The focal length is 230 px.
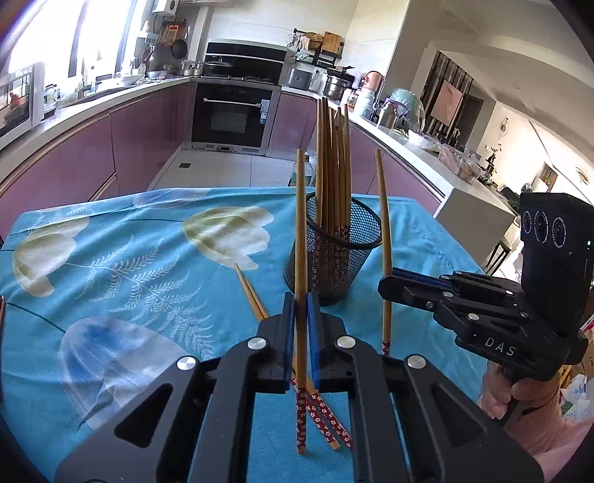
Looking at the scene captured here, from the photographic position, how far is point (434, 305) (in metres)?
0.122

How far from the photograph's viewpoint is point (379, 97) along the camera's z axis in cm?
143.1

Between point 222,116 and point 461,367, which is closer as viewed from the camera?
point 461,367

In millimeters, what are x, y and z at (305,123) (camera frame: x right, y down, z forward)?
(63, -1192, 2137)

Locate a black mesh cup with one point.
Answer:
[334,260]

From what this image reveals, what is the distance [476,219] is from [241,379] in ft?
2.984

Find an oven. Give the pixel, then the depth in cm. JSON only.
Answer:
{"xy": [230, 115], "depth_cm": 195.5}

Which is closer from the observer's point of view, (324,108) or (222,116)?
(324,108)

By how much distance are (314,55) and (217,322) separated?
288.8 cm

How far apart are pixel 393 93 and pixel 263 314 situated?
1.760 metres

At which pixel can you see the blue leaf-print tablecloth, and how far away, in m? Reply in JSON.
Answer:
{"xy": [111, 260], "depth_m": 0.202}

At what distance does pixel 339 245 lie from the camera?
0.622 ft

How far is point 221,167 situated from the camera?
6.448ft

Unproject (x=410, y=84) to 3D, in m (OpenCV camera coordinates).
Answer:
(0.886, -1.240, 1.355)

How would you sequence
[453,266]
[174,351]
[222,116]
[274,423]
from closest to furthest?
[274,423]
[174,351]
[453,266]
[222,116]

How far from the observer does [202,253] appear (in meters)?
0.260

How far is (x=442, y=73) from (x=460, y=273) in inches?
156.18

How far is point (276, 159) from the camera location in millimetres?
2346

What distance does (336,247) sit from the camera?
0.196 m

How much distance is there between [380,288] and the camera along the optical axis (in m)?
0.151
